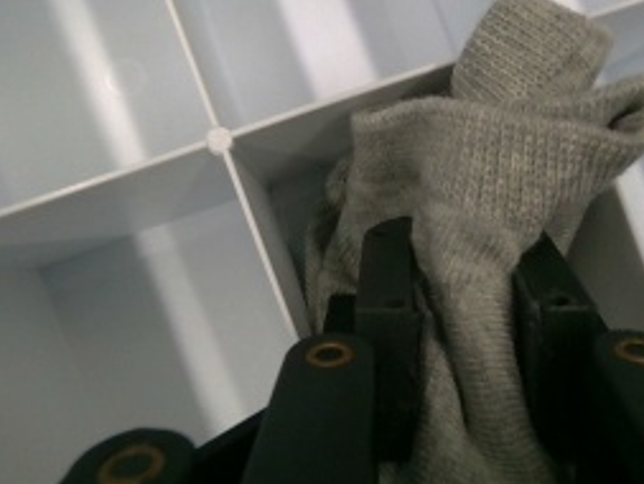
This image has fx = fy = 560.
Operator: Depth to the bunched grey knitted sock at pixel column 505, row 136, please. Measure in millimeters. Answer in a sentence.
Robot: From the lens, the bunched grey knitted sock at pixel column 505, row 136 is about 70 millimeters away.
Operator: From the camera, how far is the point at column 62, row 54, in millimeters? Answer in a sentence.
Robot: The z-distance from the camera to the point at column 62, row 54 is 143 millimeters.
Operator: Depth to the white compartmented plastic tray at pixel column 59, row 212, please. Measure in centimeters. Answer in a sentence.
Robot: The camera is separated from the white compartmented plastic tray at pixel column 59, row 212 by 9.8 centimeters.
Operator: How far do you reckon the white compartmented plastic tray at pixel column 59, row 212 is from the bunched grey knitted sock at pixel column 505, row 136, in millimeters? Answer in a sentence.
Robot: Going straight from the white compartmented plastic tray at pixel column 59, row 212 to the bunched grey knitted sock at pixel column 505, row 136 covers 73 millimeters.
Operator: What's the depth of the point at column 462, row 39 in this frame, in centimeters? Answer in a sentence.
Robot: Looking through the camera, the point at column 462, row 39 is about 13.5 centimeters away.
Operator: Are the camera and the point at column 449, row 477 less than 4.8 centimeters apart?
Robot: Nope
